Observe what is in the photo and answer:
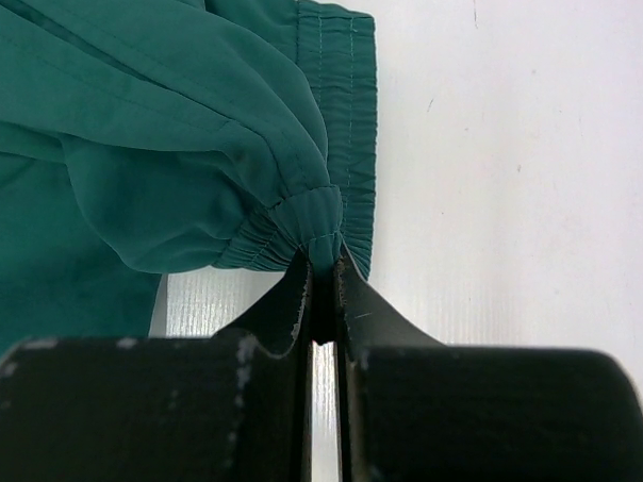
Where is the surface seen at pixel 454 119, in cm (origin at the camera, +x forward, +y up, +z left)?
(33.8, 10.0, -11.1)

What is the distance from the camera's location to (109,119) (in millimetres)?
197

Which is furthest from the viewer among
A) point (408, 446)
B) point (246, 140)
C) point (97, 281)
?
point (97, 281)

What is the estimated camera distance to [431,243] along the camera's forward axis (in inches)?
12.27

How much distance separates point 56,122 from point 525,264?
1.065 feet

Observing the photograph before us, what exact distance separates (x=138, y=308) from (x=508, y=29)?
0.387 metres

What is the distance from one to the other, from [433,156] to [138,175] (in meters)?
0.220

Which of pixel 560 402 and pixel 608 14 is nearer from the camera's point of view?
pixel 560 402

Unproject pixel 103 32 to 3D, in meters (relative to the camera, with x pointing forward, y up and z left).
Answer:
(0.199, 0.101, 0.105)

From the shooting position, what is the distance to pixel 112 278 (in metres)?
0.258

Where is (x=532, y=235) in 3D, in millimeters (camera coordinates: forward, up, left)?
(326, 4, -171)

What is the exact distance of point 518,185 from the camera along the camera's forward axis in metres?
0.334

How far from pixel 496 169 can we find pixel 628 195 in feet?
0.415

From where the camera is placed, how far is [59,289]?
257 millimetres

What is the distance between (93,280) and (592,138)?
1.356 feet

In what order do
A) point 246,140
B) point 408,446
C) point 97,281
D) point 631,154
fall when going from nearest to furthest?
point 408,446 < point 246,140 < point 97,281 < point 631,154

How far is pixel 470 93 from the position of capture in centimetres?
34.7

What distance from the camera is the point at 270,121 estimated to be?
0.571 feet

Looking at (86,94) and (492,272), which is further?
(492,272)

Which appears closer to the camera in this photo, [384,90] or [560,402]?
[560,402]

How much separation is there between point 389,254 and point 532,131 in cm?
17.4

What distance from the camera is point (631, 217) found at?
0.346 metres

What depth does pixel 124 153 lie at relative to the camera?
0.684 ft
